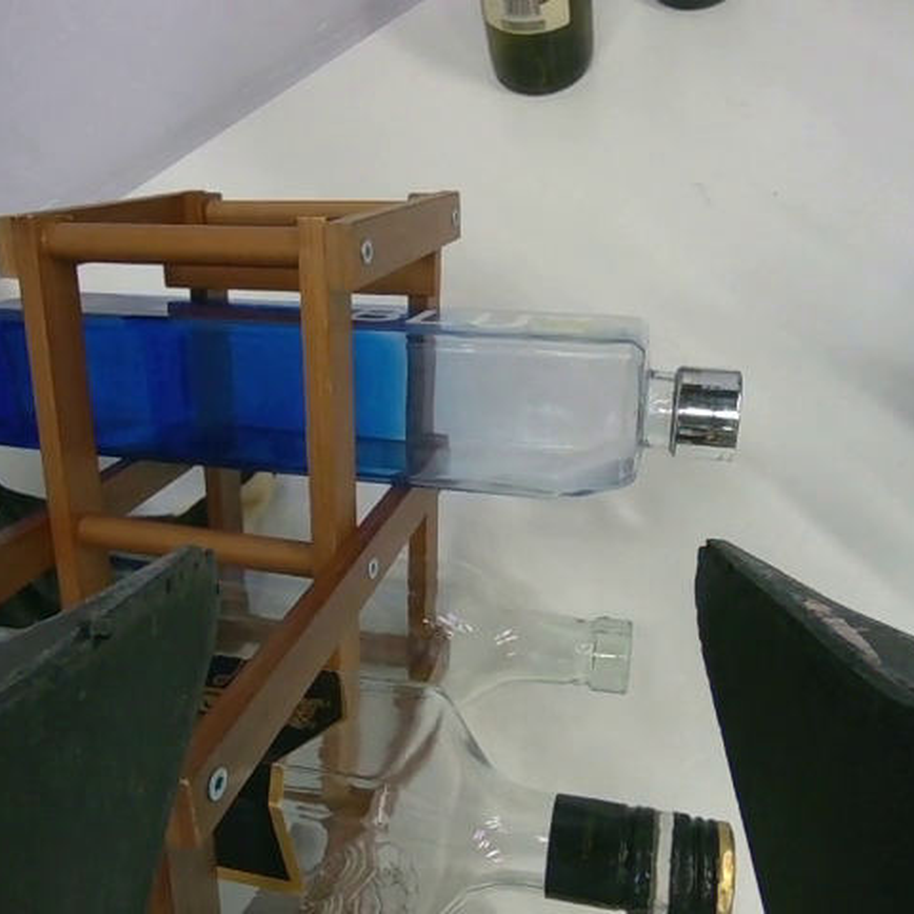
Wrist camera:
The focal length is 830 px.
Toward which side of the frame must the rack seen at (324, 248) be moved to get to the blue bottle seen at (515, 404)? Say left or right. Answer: right
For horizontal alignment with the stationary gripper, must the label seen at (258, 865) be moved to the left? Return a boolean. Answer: False
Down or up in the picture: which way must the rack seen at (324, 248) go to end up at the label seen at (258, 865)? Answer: down
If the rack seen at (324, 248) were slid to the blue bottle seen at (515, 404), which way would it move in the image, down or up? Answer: down
